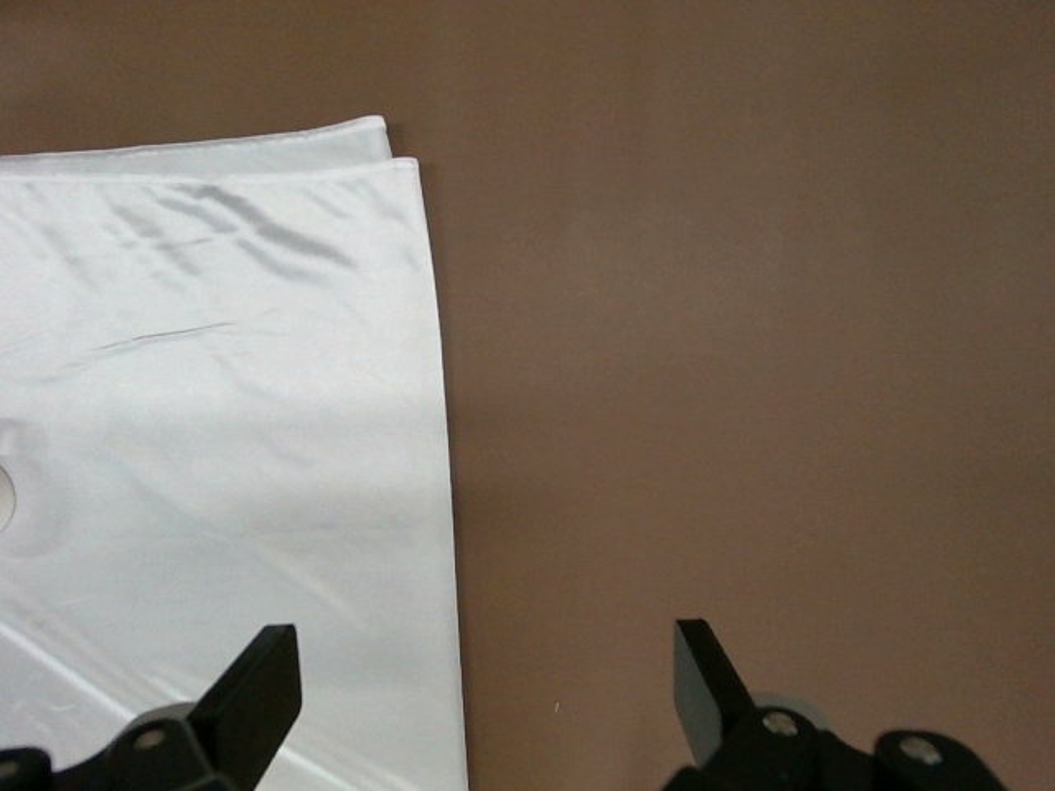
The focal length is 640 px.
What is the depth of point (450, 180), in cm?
57.5
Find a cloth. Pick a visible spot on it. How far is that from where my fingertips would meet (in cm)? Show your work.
Where the fingertips would meet: pixel (489, 630), depth: about 16.4 cm
Cloth: pixel (225, 421), depth: about 59.8 cm
Forward = object depth - fingertip depth = 59.8 - 16.4 = 43.4 cm
Right of the fingertips: about -27.7 cm
Down from the fingertips: about -3.8 cm
Distance = sqrt(forward^2 + right^2 + down^2) = sqrt(43.4^2 + (-27.7)^2 + (-3.8)^2) = 51.6 cm
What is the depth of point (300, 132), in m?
0.570
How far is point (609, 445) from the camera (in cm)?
59.9
